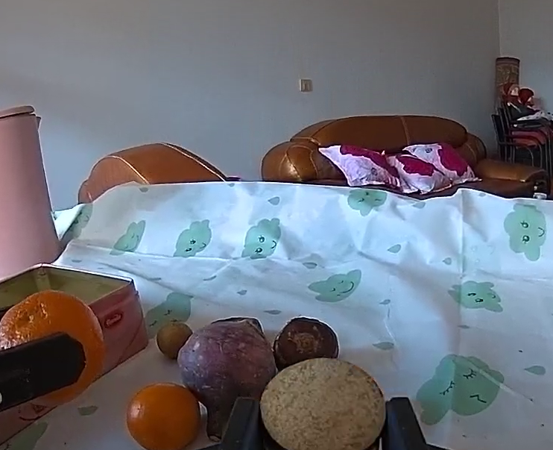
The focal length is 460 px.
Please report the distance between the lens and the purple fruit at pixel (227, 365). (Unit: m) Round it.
0.22
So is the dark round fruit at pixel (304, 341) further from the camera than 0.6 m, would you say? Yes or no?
No.
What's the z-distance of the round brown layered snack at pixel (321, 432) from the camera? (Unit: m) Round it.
0.10
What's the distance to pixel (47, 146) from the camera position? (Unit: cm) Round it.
230
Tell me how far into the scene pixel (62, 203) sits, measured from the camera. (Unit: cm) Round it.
240
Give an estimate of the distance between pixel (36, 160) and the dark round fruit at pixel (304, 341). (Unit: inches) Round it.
19
